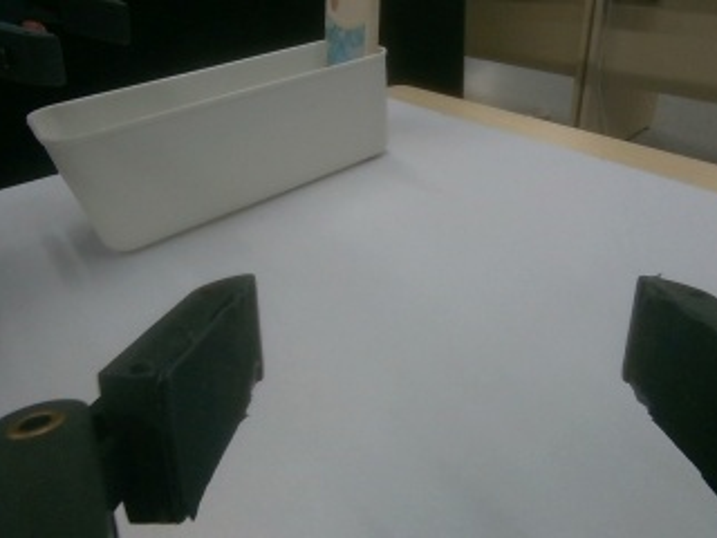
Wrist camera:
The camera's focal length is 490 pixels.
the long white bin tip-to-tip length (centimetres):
25.5
